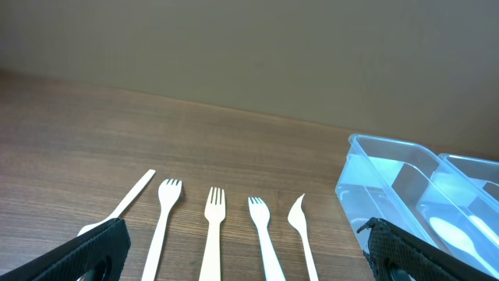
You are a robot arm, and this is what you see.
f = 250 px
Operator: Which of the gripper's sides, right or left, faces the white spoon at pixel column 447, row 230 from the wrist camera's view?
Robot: right
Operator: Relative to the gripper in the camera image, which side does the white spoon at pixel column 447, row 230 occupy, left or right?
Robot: right
